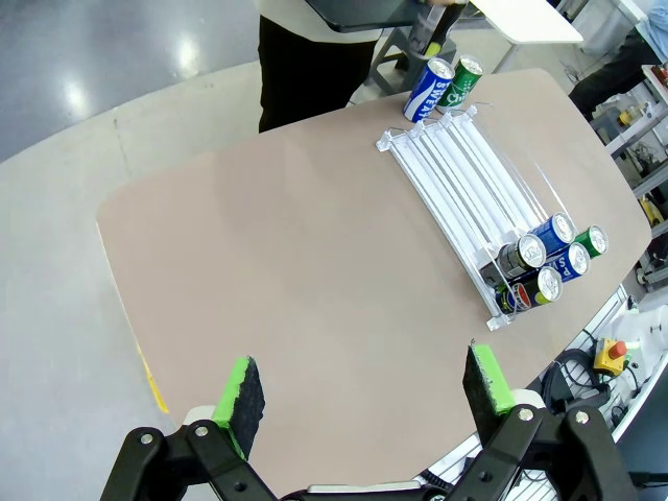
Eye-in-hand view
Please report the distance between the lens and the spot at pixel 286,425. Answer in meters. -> Around 0.474 m.
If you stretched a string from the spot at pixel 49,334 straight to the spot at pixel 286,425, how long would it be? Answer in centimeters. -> Around 123.6 cm.
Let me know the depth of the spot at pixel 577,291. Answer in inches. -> Around 25.8 in.
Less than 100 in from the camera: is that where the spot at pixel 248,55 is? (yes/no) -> Yes.
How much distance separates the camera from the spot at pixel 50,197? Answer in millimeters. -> Around 1308 mm.
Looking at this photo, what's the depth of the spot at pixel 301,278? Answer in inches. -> Around 21.5 in.
